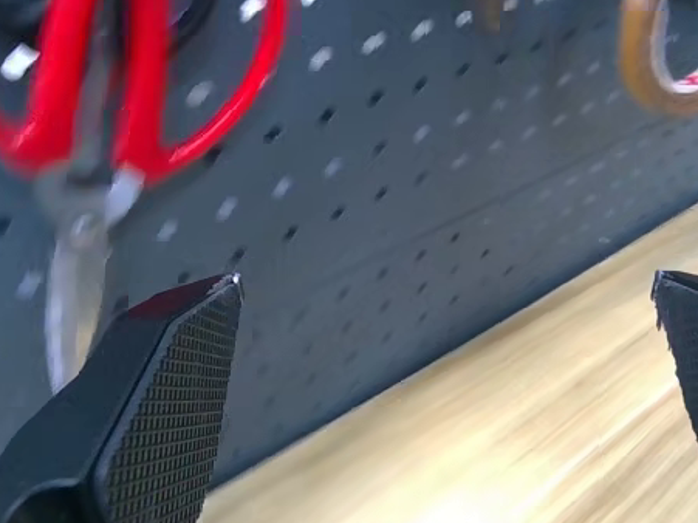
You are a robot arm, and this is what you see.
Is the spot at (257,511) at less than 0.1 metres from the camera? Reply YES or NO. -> NO
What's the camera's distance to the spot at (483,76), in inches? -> approximately 10.0 inches
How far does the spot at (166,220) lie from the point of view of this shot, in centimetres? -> approximately 21.7 centimetres
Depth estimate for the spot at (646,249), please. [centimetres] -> approximately 42.3 centimetres
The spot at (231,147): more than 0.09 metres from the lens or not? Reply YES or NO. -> YES
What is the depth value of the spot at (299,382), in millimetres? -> approximately 318 millimetres
